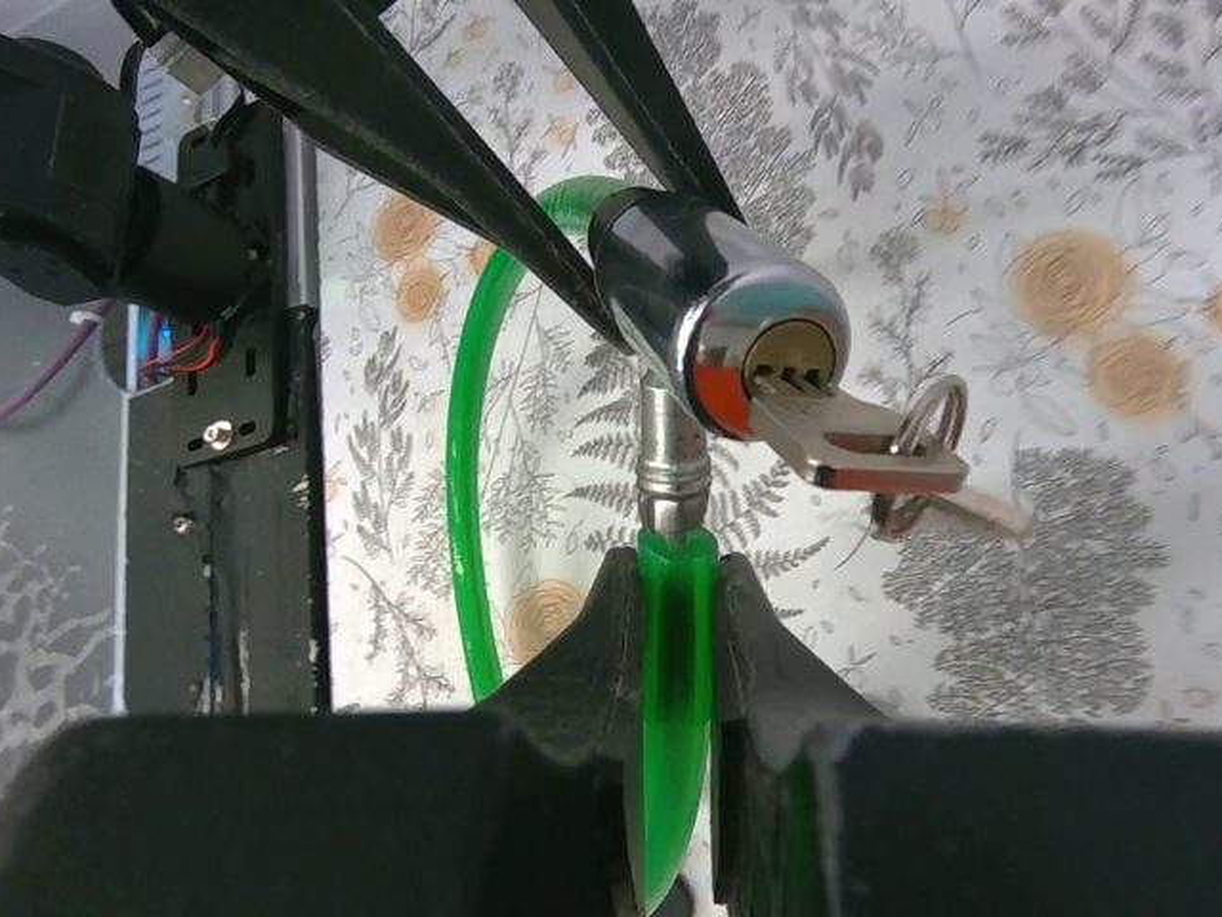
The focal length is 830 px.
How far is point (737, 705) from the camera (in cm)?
8.1
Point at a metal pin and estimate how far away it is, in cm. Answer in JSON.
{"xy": [674, 478], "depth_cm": 12.0}
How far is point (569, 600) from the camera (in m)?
0.339
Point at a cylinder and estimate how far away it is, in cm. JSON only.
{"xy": [713, 316], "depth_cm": 8.7}
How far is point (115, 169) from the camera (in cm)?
33.6
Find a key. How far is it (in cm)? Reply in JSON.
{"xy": [856, 444], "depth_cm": 8.1}
